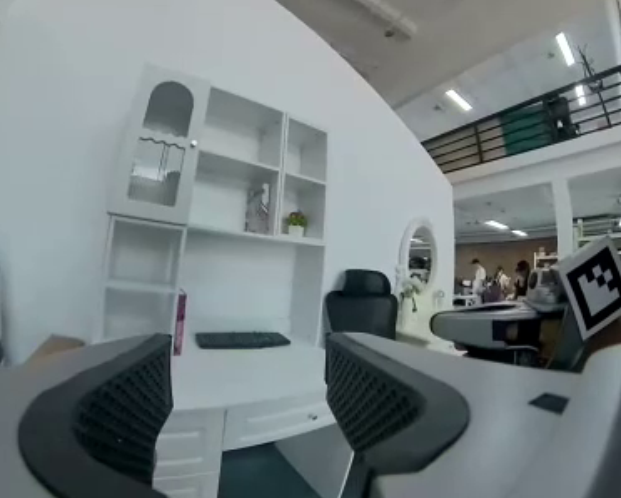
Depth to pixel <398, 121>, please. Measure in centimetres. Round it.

234 cm

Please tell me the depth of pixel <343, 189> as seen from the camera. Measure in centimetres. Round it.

181 cm

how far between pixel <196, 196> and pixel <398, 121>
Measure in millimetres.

2136 mm

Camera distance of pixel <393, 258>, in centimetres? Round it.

212 cm

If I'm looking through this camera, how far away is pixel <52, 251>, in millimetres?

815 mm

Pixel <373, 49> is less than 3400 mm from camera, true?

nope

